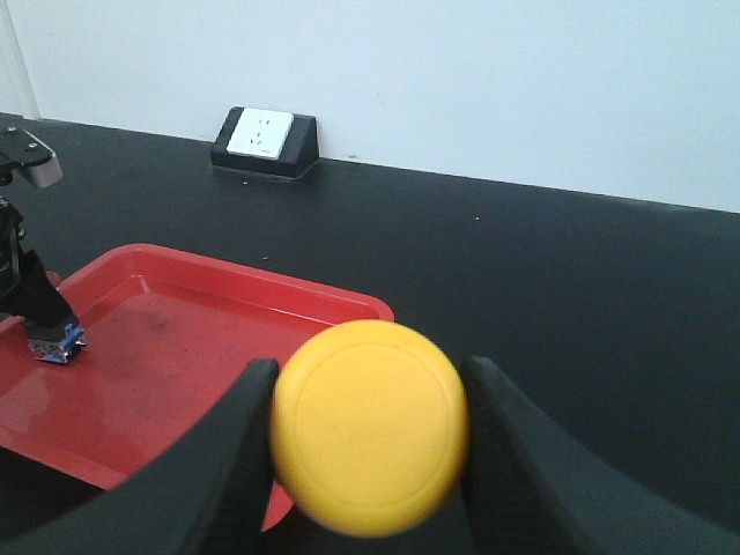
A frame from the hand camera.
Question: Which one's nearer, point 178,172 or point 67,98? Use a full sentence.
Answer: Of point 67,98 and point 178,172, the one nearer the lens is point 178,172.

Question: Tell me: point 248,120 or point 633,81, which is nearer the camera? Use a full sentence.
Answer: Comparing point 248,120 and point 633,81, the smaller distance from the camera belongs to point 633,81.

Question: Roughly how far is point 131,449 from point 67,98 in the actual scene, in metres? Round it. Tell me briefly.
Answer: The 3D distance between point 131,449 and point 67,98 comes to 0.84 meters.

Question: Distance of point 131,449 from the lens, in metres? Round it. Tell me briefly.
Answer: Point 131,449 has a depth from the camera of 0.44 meters.

Question: Along the viewing direction, how far away is point 571,387, in metres? Round it. Tell me briefly.
Answer: The camera depth at point 571,387 is 0.50 meters.

Question: Tell me the distance between the camera and point 84,22. Use metres. Round it. Use a full sentence.
Answer: The estimated depth of point 84,22 from the camera is 0.96 meters.

Question: what is distance between point 178,172 and point 633,81
Use metres. Round it. Tell me briefly.
Answer: The straight-line distance between point 178,172 and point 633,81 is 0.65 meters.

